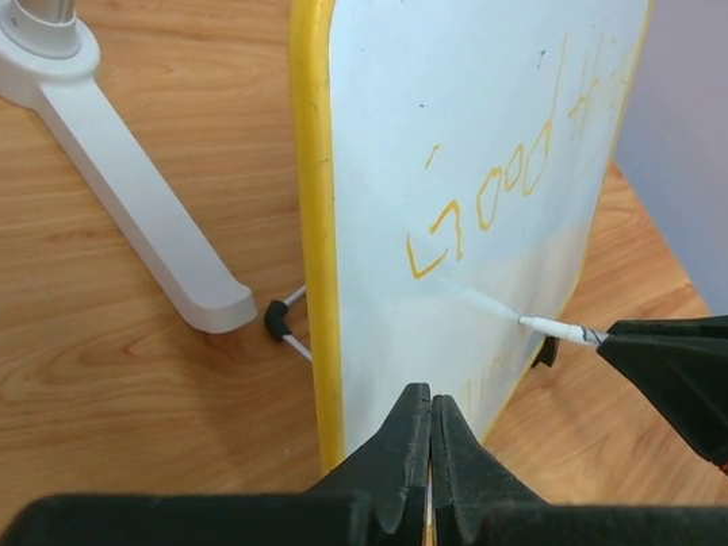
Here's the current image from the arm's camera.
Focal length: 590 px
(1) The white pole stand at pixel (33, 57) right or left of gripper?
Solution: left
(2) If the whiteboard at pixel (459, 102) were picked up and set down at the white marker at pixel (571, 331), which way would it have moved across the image: left or right?
Solution: right
(3) For the white pole stand at pixel (33, 57) to reach the whiteboard at pixel (459, 102), which depth direction relative to the camera is needed: farther or closer?
Solution: closer
